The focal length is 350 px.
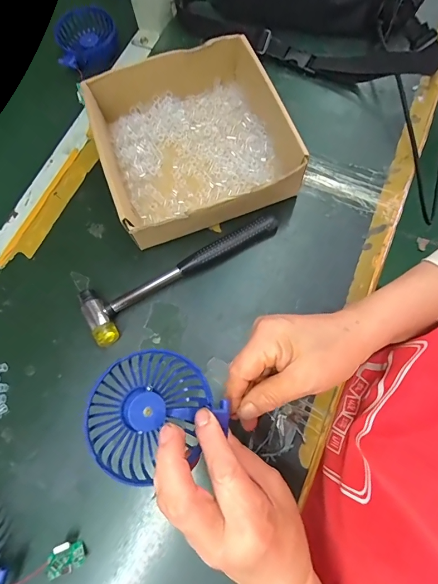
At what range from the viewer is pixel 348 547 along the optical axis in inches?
10.60

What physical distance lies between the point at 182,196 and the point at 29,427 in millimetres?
298

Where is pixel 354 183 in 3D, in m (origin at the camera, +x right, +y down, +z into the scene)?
(0.165, -0.133, 0.427)

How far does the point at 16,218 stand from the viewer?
1.412ft

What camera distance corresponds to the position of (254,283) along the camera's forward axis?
1.288 ft

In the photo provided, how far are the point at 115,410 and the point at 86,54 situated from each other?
49.7 cm

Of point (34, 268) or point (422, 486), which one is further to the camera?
point (34, 268)

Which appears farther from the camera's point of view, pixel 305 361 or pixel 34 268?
pixel 34 268

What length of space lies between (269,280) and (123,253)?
172mm

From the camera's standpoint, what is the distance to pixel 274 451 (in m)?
0.340

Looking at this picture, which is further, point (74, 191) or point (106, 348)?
point (74, 191)

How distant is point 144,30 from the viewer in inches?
19.23

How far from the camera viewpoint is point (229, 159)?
429mm

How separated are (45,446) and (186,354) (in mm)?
165

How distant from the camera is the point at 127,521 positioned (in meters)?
0.335

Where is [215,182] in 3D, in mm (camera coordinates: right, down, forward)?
(-4, -132, 425)

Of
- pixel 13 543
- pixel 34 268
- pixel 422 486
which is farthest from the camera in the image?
pixel 34 268

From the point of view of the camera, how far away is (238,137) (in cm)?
43.7

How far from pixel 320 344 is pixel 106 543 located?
27.1cm

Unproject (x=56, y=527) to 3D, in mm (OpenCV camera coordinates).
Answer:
(-153, 222, 331)

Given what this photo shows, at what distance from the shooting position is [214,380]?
362 millimetres

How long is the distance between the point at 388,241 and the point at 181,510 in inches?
13.85

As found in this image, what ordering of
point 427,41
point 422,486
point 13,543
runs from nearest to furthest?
point 422,486 < point 13,543 < point 427,41
